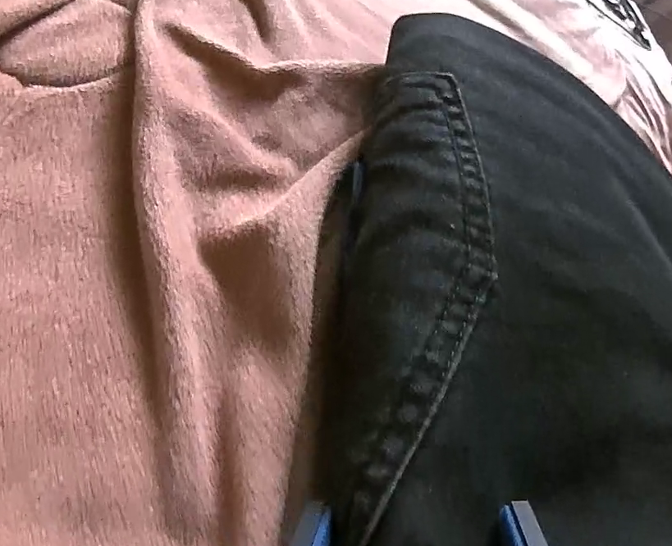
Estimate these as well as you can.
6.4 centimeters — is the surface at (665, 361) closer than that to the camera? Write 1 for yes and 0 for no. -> 0
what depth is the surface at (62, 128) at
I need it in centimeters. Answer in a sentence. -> Relative to the camera, the surface at (62, 128) sits at a depth of 13.5 centimeters.
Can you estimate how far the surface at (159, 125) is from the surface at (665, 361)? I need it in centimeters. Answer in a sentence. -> Measured point to point, the surface at (665, 361) and the surface at (159, 125) are 17.9 centimeters apart.
